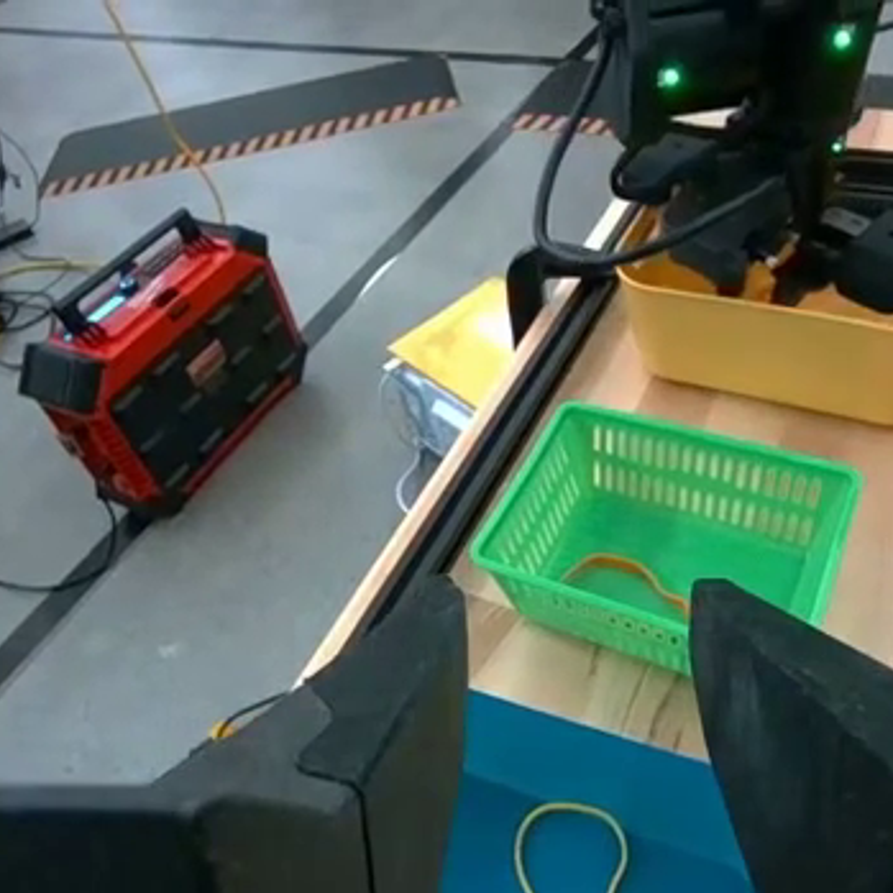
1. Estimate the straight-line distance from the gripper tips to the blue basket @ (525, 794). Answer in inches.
My estimate: 10.6 inches.
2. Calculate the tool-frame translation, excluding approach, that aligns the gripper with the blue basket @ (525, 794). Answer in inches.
Move the gripper 0.1 inches left and 7.7 inches down.
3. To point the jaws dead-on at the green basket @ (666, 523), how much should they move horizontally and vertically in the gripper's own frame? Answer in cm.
Move 7.4 centimeters right and 12.2 centimeters down.
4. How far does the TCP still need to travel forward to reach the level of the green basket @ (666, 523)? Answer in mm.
Approximately 307 millimeters.
